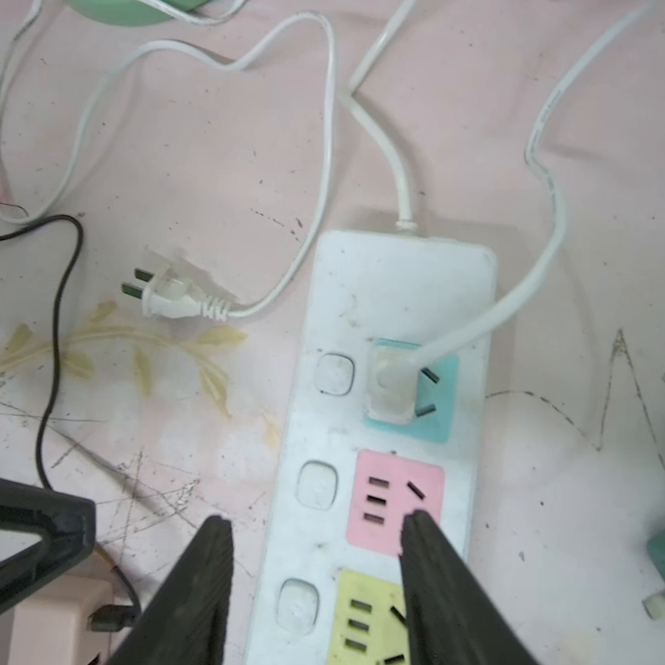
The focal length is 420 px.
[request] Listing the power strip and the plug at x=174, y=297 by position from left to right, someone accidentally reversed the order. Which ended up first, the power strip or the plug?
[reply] the power strip
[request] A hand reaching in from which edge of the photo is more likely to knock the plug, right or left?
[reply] left
